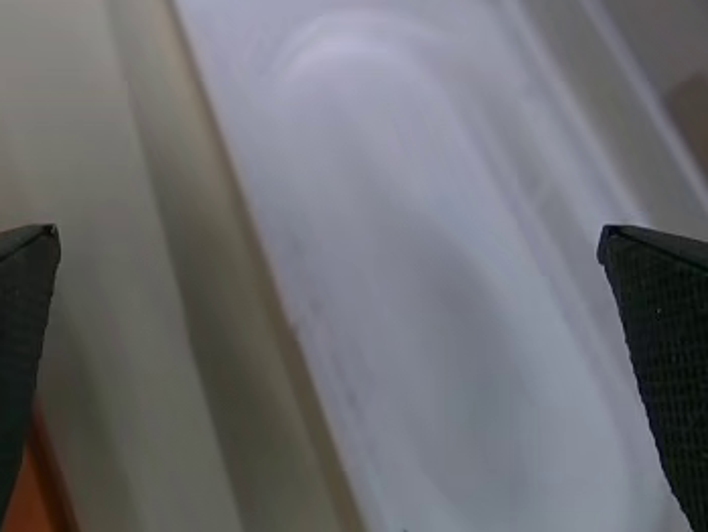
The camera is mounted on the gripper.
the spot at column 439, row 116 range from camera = 8 in.
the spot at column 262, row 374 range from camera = 6 in.
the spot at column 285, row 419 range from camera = 6 in.
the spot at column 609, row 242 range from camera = 4 in.
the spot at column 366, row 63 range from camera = 8 in.
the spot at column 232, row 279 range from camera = 6 in.
